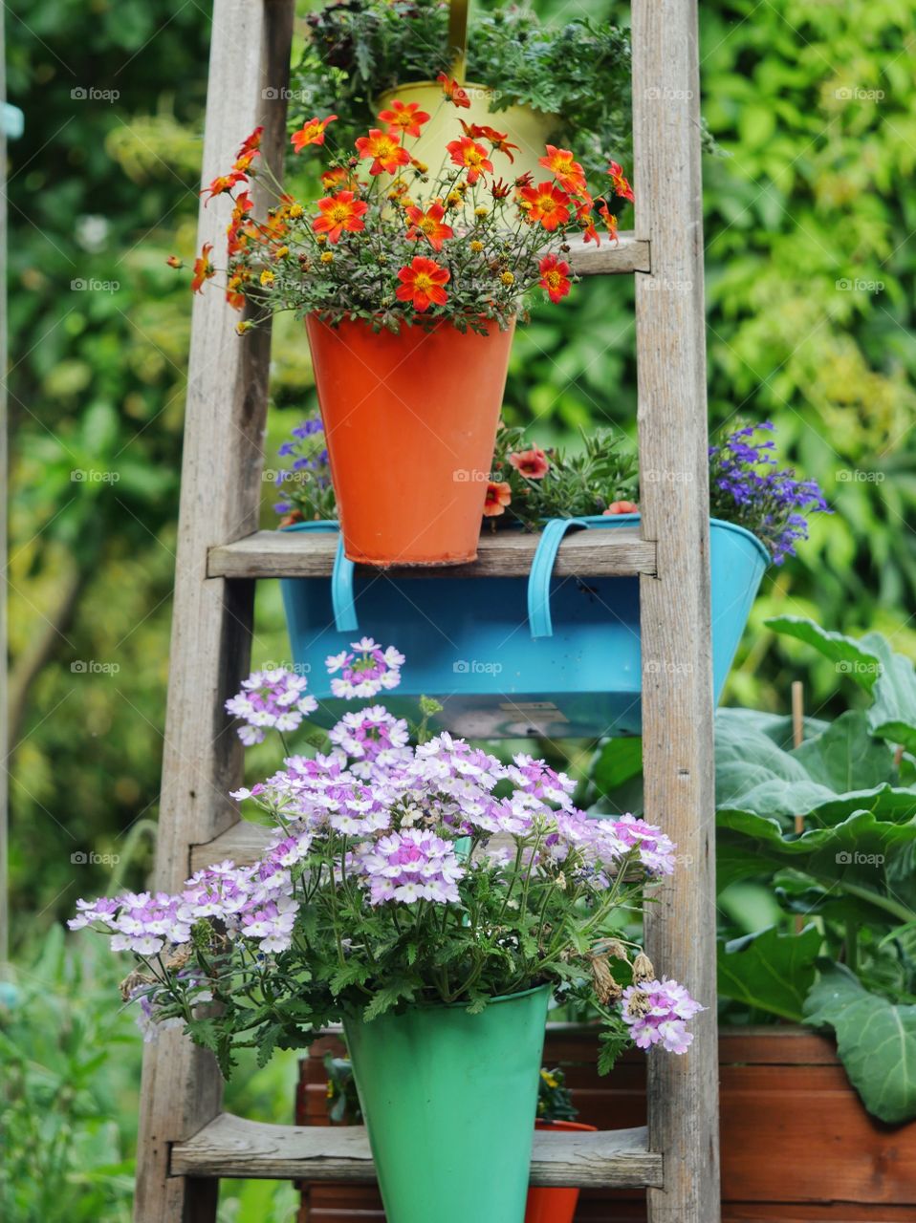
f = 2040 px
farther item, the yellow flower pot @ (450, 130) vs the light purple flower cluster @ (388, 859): yellow flower pot
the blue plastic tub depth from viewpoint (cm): 164
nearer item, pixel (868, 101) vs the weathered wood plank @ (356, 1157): weathered wood plank @ (356, 1157)
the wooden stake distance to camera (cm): 200
